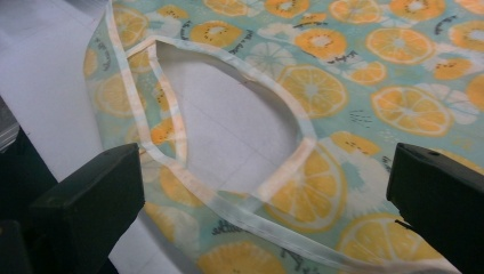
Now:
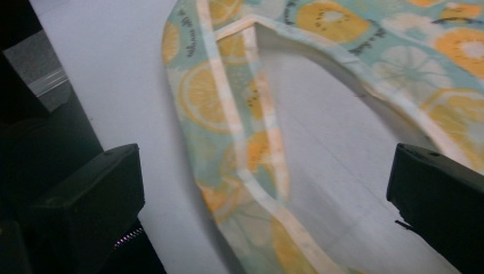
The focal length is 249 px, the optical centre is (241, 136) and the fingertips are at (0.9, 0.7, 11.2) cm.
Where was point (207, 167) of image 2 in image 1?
[115, 141]
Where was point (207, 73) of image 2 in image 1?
[118, 80]
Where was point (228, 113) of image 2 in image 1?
[133, 103]
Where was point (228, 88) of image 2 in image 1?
[134, 87]
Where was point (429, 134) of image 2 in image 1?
[281, 96]
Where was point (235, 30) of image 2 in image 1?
[142, 48]
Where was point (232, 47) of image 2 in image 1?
[140, 60]
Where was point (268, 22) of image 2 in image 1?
[168, 39]
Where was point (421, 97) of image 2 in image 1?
[276, 74]
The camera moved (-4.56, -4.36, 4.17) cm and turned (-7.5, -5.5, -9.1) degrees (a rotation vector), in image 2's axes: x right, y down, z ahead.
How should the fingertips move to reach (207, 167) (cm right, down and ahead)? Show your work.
Same point in image 1: (115, 141)
Lens distortion: small
With the camera's turn undone = (115, 141) rotated by (7.5, 5.5, 9.1) degrees = (146, 91)
Parallax in y = 91 - 167 = -76 px
Pixels from centre = 91 - 136 = -45 px
Depth = (focal length · move down - pixels from centre · move ahead) / parallax = (249 · (-4.36) - (-45) · 4.17) / (-76) = (-1085.64 - (-187.65)) / (-76) = -897.99 / (-76) = 11.8 cm
Right of the camera = (x - centre x) · depth / focal length = (207 - 241) · 11.8 / 249 = -1.6 cm
Down from the camera = (y - centre y) · depth / focal length = (167 - 136) · 11.8 / 249 = 1.5 cm
From the fingertips = (right, down, depth) - fingertips = (-1.6, 1.5, 11.8) - (0.9, 0.7, 11.2) = (-2.5, 0.8, 0.6) cm
Between the fingers? maybe
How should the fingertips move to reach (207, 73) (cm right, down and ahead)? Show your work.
Same point in image 1: (118, 80)
Lens distortion: small
With the camera's turn undone = (118, 80) rotated by (7.5, 5.5, 9.1) degrees = (155, 30)
Parallax in x = 155 - 207 = -52 px
Pixels from centre = 155 - 241 = -86 px
Depth = (focal length · move right - pixels from centre · move ahead) / parallax = (249 · (-4.56) - (-86) · 4.17) / (-52) = (-1135.44 - (-358.62)) / (-52) = -776.82 / (-52) = 14.9 cm
Right of the camera = (x - centre x) · depth / focal length = (207 - 241) · 14.9 / 249 = -2.0 cm
Down from the camera = (y - centre y) · depth / focal length = (73 - 136) · 14.9 / 249 = -3.8 cm
From the fingertips = (right, down, depth) - fingertips = (-2.0, -3.8, 14.9) - (0.9, 0.7, 11.2) = (-2.9, -4.5, 3.7) cm
Between the fingers? no
